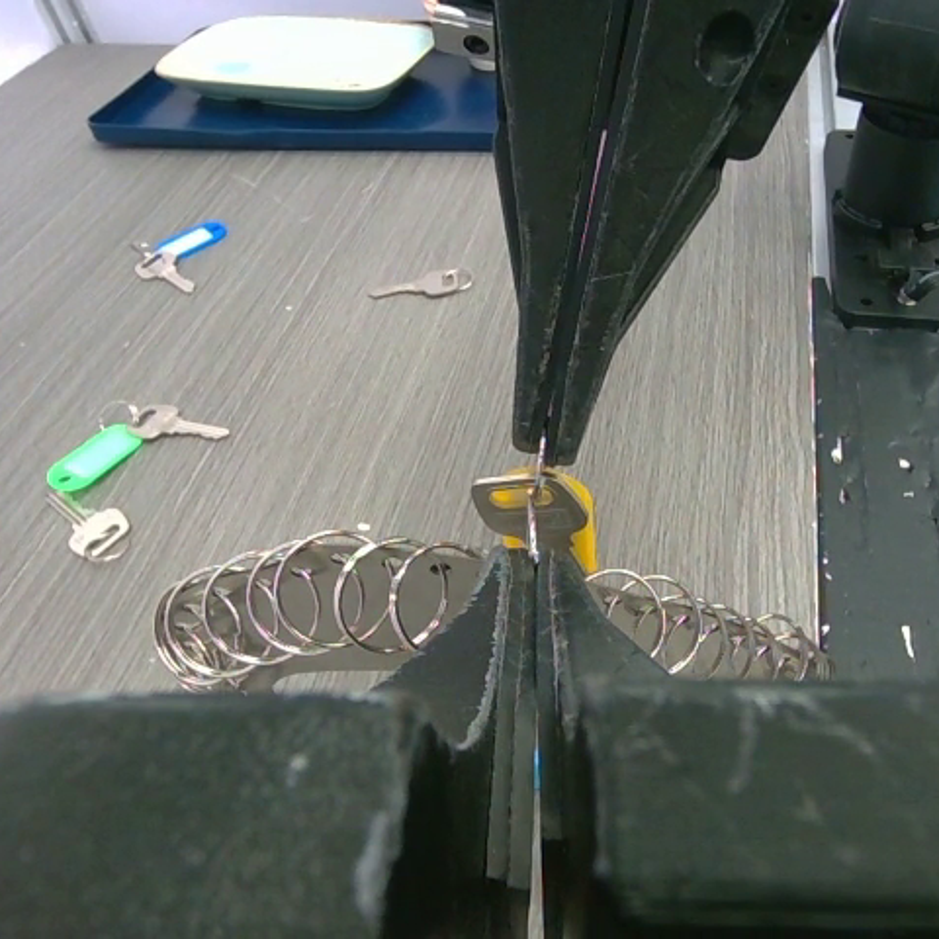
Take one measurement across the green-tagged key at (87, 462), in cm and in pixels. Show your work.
Physical size ≈ 4.2 cm
Opposite edges: (54, 488), (129, 432)
Size in pixels = sqrt((129 - 54)^2 + (488 - 432)^2) = 94 px
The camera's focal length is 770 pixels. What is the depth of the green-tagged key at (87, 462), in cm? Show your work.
Depth = focal length * physical size / size in pixels = 770 * 4.2 / 94 = 34.4 cm
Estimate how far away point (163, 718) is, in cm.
3.3
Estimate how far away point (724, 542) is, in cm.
31.4
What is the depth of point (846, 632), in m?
0.284
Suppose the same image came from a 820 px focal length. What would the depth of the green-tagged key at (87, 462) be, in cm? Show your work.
Depth = focal length * physical size / size in pixels = 820 * 4.2 / 94 = 36.6 cm
